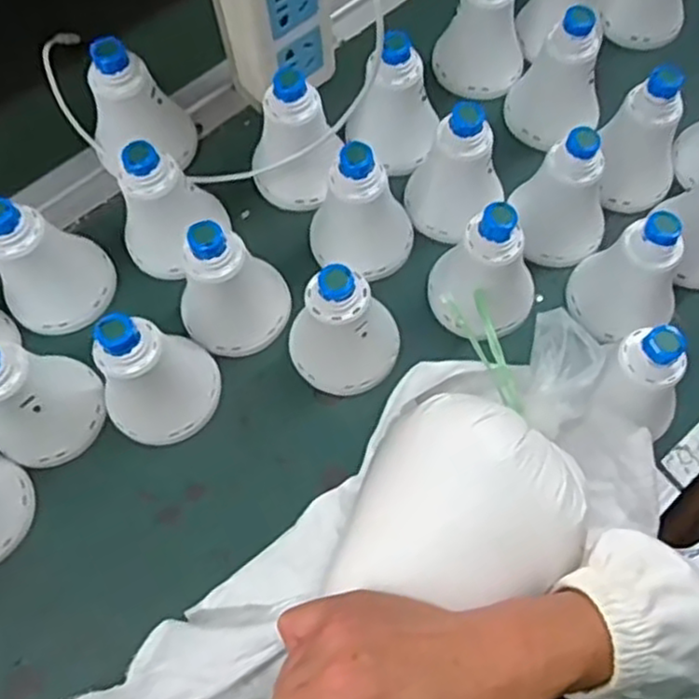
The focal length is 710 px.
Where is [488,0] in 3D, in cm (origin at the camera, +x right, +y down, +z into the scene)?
(9.1, -22.5, 46.2)

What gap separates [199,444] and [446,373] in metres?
0.148

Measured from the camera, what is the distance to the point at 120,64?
17.14 inches

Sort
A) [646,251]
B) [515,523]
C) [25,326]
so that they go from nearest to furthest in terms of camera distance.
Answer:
[515,523] → [646,251] → [25,326]

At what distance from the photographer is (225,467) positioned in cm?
41.5

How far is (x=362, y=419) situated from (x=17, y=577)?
204mm

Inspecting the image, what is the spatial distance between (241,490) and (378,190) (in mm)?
187

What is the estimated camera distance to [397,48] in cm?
43.1

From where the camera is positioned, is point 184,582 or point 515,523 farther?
point 184,582

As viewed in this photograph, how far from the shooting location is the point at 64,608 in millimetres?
388

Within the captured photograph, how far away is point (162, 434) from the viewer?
1.348ft

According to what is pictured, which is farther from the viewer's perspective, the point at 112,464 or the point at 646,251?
the point at 112,464

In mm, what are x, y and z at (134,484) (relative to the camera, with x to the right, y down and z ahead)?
(-119, 76, 411)

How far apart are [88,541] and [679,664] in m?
0.302

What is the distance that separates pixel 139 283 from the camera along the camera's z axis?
0.469 meters

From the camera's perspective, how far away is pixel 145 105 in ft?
1.490

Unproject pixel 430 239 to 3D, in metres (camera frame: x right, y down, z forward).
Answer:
(0.054, -0.072, 0.466)

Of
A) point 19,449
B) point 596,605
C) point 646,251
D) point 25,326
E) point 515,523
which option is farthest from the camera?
point 25,326

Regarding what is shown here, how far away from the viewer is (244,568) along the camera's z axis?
37.7cm

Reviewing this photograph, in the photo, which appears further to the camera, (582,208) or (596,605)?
(582,208)

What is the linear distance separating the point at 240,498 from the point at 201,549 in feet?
0.112

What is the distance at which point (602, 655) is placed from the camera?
0.880 ft

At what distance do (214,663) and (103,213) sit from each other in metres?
0.291
